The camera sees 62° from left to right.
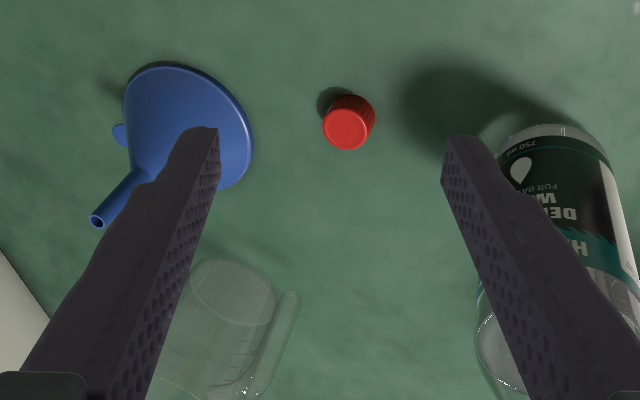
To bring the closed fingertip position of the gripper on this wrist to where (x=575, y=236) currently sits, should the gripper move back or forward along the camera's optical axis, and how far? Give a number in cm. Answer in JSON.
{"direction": "forward", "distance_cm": 8.3}

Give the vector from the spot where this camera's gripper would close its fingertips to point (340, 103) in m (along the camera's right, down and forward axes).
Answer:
(0.010, -0.053, 0.199)

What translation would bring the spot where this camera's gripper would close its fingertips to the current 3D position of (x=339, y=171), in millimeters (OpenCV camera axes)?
(12, -8, 251)

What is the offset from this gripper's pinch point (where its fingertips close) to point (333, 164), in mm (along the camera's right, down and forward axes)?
(7, -14, 249)

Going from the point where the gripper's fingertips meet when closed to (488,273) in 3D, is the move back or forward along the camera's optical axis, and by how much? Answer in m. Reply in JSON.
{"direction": "back", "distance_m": 0.047}

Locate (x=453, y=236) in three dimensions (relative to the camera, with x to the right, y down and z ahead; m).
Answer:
(0.106, 0.029, 0.423)

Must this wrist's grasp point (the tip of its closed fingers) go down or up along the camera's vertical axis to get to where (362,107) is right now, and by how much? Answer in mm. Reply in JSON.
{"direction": "up", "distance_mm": 50}

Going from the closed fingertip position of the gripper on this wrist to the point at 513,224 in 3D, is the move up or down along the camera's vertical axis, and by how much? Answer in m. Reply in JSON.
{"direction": "down", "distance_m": 0.020}

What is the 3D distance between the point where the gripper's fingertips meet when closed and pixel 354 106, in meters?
0.203

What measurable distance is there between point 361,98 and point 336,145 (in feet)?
0.122

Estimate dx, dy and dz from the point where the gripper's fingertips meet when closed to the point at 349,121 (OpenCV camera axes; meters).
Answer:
(0.016, -0.040, 0.197)

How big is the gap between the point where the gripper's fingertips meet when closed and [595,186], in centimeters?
18.8

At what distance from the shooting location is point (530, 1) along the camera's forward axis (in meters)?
0.308

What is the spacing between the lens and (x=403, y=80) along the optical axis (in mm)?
359

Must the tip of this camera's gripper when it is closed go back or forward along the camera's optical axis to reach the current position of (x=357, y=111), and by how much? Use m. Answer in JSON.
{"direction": "forward", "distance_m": 0.193}

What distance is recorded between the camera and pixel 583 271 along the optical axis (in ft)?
0.344

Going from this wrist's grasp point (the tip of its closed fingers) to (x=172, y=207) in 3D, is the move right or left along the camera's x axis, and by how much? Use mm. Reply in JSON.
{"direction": "left", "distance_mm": 37}

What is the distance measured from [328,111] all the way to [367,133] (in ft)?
0.102

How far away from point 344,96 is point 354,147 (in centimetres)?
3.7

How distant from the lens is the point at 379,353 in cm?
53.6
